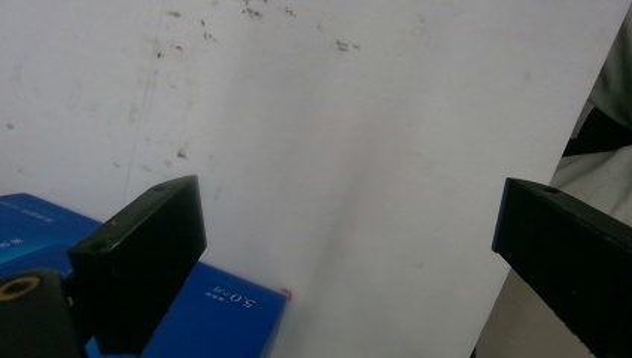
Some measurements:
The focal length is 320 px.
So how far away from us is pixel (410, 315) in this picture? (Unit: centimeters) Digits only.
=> 24.3
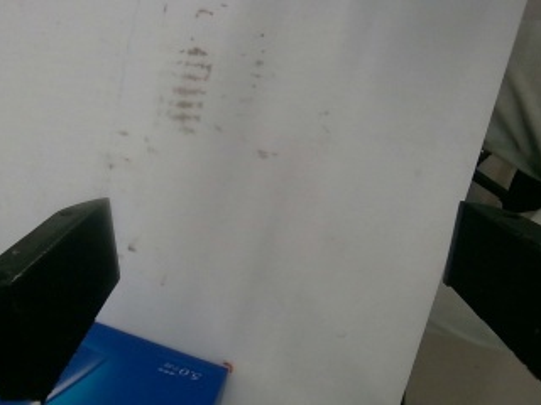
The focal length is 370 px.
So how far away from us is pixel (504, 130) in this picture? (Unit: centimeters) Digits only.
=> 44.5
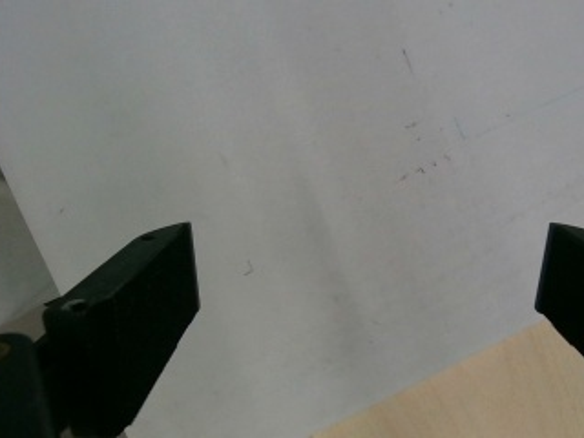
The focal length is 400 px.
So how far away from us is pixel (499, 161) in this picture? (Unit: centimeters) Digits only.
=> 23.4
